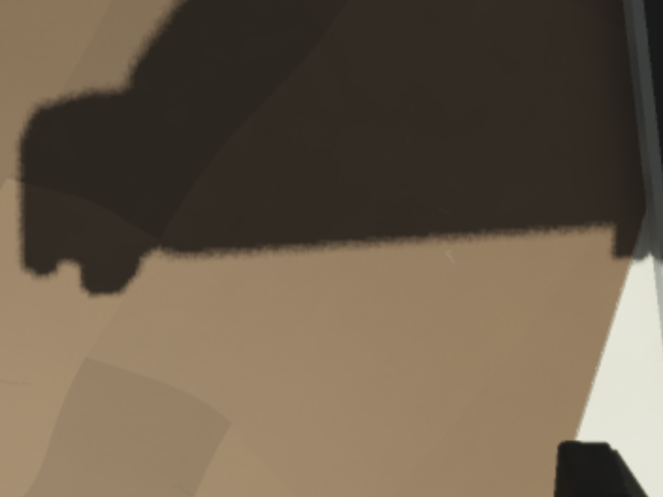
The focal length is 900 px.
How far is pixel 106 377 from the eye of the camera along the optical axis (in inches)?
8.08

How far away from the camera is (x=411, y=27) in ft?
0.648

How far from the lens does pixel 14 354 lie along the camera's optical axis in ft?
0.669

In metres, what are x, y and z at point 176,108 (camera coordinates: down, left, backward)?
(-0.030, 0.033, -0.198)

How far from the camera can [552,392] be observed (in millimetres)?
208

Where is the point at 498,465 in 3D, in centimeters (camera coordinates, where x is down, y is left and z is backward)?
(5.2, -4.0, -21.0)

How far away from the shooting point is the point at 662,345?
206 mm

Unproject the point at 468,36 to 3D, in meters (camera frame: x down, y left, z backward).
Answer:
(-0.046, -0.030, -0.198)

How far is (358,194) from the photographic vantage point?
0.661 feet

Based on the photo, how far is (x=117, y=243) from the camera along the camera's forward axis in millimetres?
202

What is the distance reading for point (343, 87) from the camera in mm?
199

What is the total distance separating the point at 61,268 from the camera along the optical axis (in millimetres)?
202
